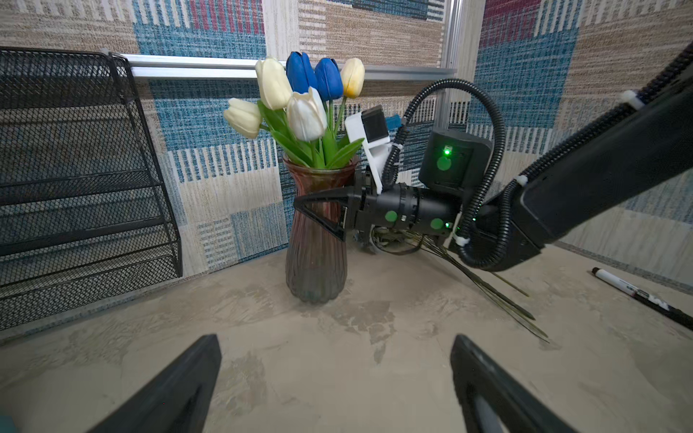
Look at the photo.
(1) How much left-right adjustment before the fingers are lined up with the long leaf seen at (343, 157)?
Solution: right by 1.0 centimeters
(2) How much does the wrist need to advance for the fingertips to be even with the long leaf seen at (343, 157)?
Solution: 23.1 centimeters
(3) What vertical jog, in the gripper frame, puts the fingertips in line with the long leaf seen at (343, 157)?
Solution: up by 0.8 centimeters
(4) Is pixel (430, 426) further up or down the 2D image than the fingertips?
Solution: down
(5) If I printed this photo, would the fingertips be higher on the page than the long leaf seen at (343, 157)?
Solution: no
